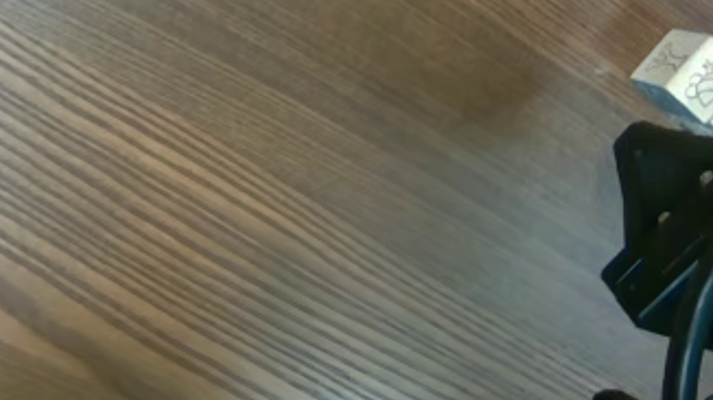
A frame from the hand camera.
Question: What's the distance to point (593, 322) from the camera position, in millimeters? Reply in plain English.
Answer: Roughly 420 millimetres.

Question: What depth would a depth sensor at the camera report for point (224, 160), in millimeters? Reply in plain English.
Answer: I'd estimate 340 millimetres.

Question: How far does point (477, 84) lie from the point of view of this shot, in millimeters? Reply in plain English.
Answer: 358 millimetres or so.

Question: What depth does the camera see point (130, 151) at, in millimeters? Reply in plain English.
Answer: Approximately 328 millimetres.

